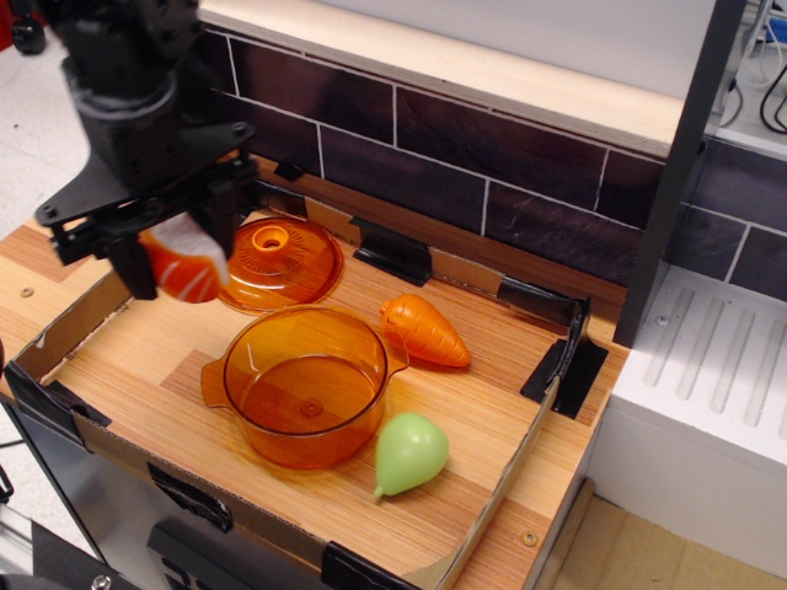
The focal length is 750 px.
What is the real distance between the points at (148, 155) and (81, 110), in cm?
3.3
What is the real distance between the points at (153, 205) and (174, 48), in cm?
8.3
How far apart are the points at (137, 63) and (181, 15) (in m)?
0.027
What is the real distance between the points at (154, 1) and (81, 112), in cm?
5.5
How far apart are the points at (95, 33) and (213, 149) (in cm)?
8.3
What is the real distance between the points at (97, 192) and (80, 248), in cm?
2.7
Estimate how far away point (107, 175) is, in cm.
32.7
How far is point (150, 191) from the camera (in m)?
0.321
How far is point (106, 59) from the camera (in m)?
0.273
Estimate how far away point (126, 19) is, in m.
0.263
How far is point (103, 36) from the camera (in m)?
0.265
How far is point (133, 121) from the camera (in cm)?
28.5
